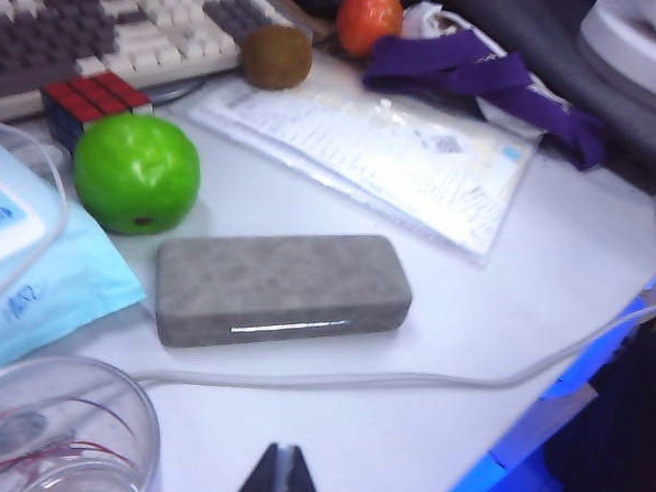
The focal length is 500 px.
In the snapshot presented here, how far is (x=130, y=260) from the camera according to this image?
34.5 cm

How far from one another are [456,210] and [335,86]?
0.685 ft

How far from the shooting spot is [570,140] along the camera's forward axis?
52.9cm

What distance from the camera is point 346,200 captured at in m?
0.43

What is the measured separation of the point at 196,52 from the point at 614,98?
0.44 meters

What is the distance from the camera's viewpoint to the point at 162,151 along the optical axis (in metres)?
0.32

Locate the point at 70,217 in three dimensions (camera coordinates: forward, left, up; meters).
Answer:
(0.312, 0.159, 0.017)

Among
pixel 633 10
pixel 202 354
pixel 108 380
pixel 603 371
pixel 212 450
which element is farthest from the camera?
pixel 603 371

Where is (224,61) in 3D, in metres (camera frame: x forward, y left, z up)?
(0.513, 0.105, 0.188)

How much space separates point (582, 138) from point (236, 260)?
0.41 metres

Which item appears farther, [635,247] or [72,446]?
[635,247]

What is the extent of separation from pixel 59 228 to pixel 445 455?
262 mm

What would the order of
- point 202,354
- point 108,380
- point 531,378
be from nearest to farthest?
1. point 108,380
2. point 202,354
3. point 531,378

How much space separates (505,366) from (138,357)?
0.23 m

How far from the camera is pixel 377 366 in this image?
0.32m

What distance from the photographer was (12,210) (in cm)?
30.4

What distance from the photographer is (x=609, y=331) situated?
0.38 meters

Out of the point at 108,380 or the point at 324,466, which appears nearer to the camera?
the point at 108,380

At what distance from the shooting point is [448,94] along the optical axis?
0.56 metres

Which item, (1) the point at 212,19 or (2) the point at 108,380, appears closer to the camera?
(2) the point at 108,380

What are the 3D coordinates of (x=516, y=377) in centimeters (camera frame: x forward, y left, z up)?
(33.2, -12.5, -8.8)

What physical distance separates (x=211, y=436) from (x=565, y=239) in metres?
0.34

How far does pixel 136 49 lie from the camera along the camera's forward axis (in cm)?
47.0
